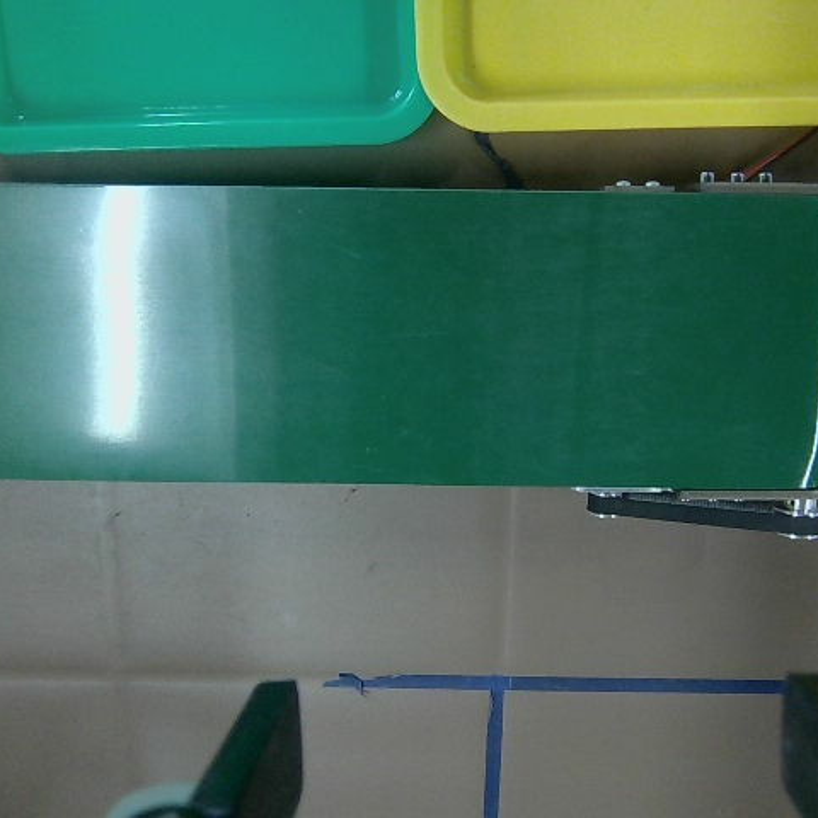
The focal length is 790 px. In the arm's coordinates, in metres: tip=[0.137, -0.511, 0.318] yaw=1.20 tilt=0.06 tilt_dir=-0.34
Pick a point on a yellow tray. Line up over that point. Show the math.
Yellow tray: pixel (503, 63)
Going straight down, the gripper lands at: (503, 449)
Error right in the picture ≈ 0.004 m
Error up in the picture ≈ 0.202 m
Picture right, in the arm's axes = (cos(yaw), sin(yaw)) = (cos(1.20), sin(1.20)) = (0.362, 0.932)
Picture up, in the arm's axes = (-sin(yaw), cos(yaw)) = (-0.932, 0.362)
Move = error right × picture right + error up × picture up = 0.004 × (0.362, 0.932) + 0.202 × (-0.932, 0.362) = (-0.187, 0.077) m
New position = tip + move = (0.137, -0.511) + (-0.187, 0.077) = (-0.050, -0.434) m
Length of the move = √((-0.187)² + 0.077²) = 0.202 m
Already lined up (within 0.02 m)? 0.202 ≥ 0.02, so no
